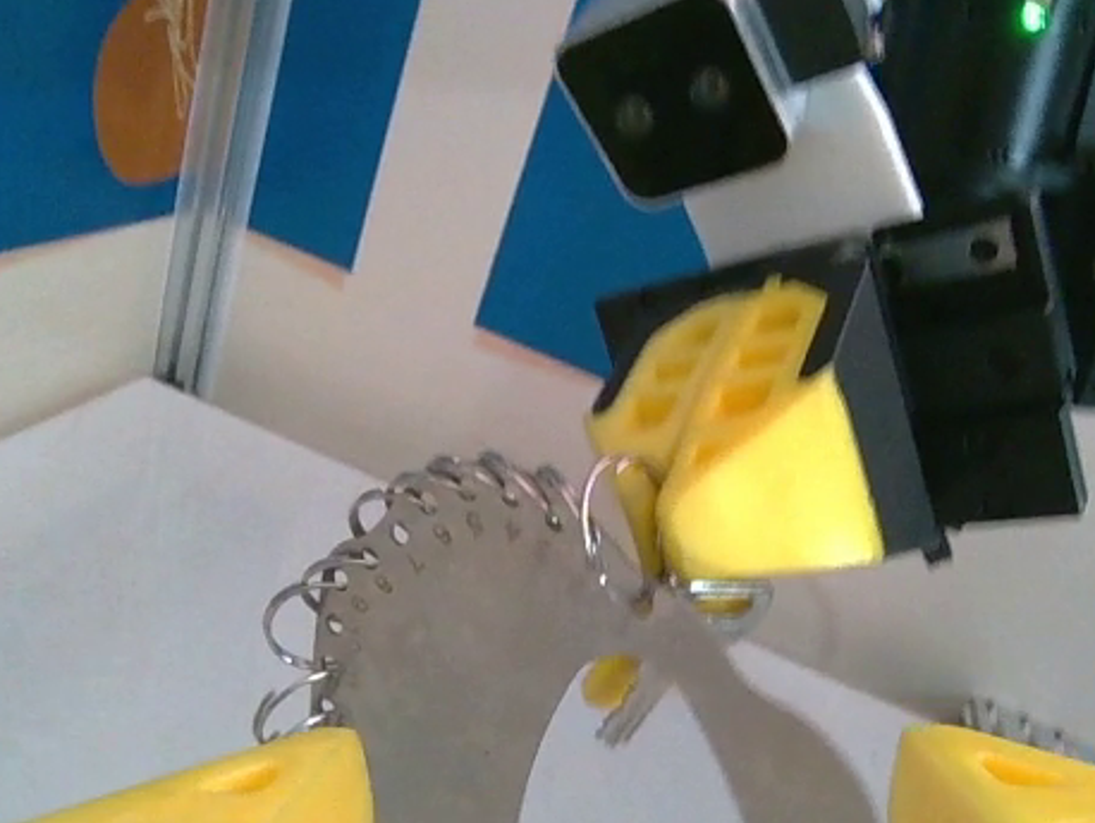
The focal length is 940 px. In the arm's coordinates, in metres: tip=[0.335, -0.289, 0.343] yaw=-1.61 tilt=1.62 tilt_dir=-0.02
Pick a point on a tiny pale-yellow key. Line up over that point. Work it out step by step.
Tiny pale-yellow key: pixel (610, 683)
Where the gripper would land: below the image
Error right in the image ~ 0.008 m
Error up in the image ~ 0.060 m
Image right, in the arm's axes = (cos(yaw), sin(yaw)) = (cos(-1.61), sin(-1.61)) = (-0.039, -0.999)
Image up, in the arm's axes = (-sin(yaw), cos(yaw)) = (0.999, -0.039)
Move = error right * image right + error up * image up = 0.008 * (-0.039, -0.999) + 0.060 * (0.999, -0.039) = (0.060, -0.010) m
Goal = tip + move = (0.335, -0.289) + (0.060, -0.010) = (0.395, -0.299) m
Distance to move = sqrt(0.060**2 + (-0.010)**2) = 0.061 m
Already lined up (within 0.02 m)? 0.061 >= 0.02, so no
